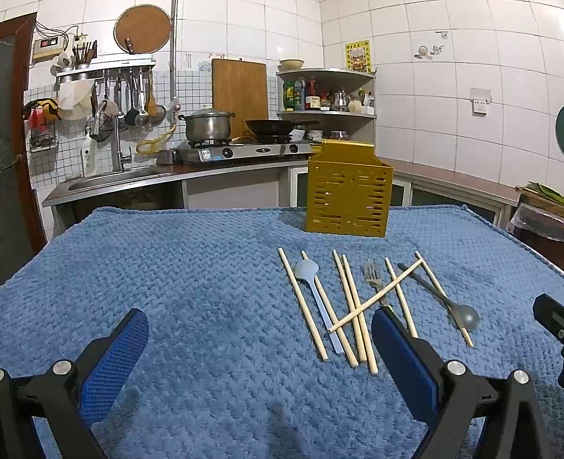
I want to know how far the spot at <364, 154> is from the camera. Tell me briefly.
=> Close to 511mm.
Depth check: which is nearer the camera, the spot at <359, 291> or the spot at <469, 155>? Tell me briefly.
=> The closer one is the spot at <359, 291>.
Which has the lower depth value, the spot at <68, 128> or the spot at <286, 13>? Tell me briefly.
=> It looks like the spot at <68, 128> is nearer.
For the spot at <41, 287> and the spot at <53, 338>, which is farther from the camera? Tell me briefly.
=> The spot at <41, 287>, by depth.
